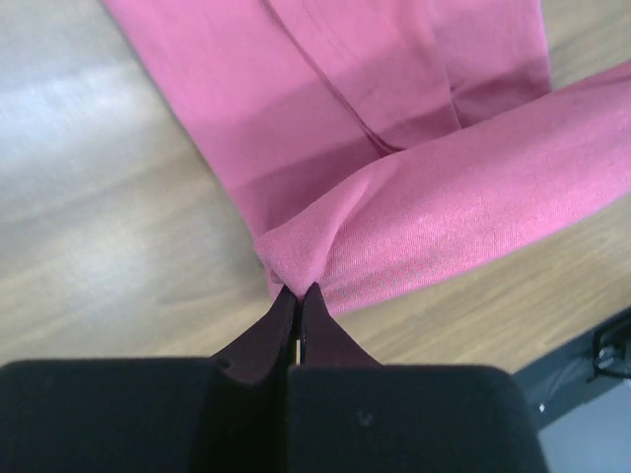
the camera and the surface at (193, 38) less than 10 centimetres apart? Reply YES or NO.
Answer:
NO
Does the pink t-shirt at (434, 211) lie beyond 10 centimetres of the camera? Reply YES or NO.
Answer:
YES
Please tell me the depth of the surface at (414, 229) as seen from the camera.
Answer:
15.4 centimetres
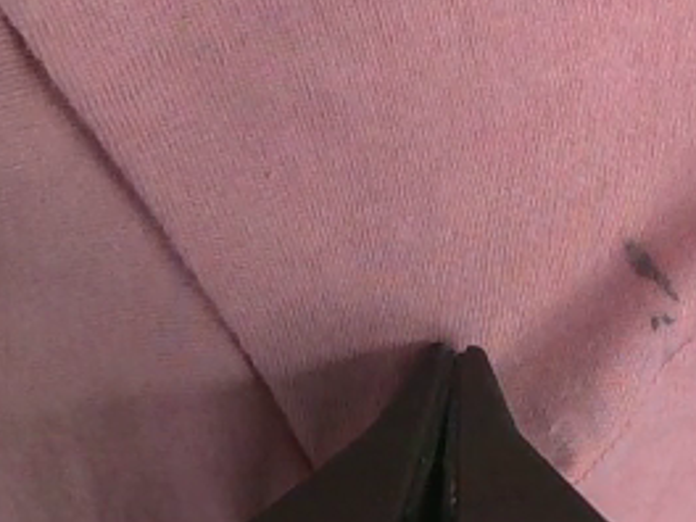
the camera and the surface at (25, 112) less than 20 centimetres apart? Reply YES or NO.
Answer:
YES
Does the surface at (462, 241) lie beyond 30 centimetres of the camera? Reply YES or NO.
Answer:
NO
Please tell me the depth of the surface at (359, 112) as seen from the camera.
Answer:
13.4 centimetres
